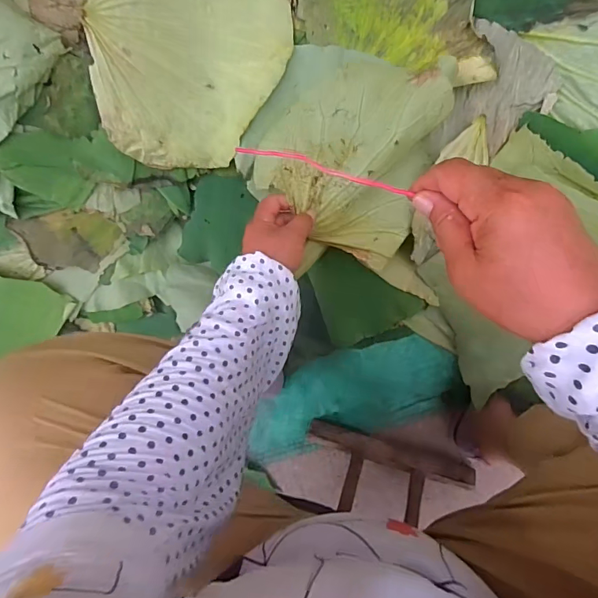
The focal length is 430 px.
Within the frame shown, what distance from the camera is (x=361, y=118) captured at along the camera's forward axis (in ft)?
1.87

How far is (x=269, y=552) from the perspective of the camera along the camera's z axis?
0.40 meters

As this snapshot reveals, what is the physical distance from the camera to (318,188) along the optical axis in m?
0.53

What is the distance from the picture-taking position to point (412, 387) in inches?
29.98

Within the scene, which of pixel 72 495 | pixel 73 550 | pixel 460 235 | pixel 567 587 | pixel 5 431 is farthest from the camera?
pixel 5 431

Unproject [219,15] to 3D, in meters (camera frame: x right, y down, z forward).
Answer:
(-0.126, -0.460, 0.661)

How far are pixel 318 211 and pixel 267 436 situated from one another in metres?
0.47

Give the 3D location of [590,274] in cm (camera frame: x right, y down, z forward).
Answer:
(15.1, -1.3, 21.0)

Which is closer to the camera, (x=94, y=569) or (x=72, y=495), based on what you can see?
(x=94, y=569)

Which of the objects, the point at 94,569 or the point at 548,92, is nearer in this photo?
the point at 94,569

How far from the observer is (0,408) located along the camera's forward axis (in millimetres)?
401

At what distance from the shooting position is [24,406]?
41.1cm

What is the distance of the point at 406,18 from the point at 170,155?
44.6 centimetres

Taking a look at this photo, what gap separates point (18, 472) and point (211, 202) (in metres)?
0.46

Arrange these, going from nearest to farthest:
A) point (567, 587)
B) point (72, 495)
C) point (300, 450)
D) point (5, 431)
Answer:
point (72, 495) → point (567, 587) → point (5, 431) → point (300, 450)

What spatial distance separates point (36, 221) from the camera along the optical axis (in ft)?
2.51

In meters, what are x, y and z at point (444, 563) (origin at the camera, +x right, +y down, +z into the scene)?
(0.119, 0.205, 0.367)

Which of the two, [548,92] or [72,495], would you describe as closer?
[72,495]

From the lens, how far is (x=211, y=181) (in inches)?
28.89

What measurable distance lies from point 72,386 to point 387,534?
0.30 m

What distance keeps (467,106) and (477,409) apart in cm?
48.9

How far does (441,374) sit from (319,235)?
0.36 m

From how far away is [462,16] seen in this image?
623 millimetres
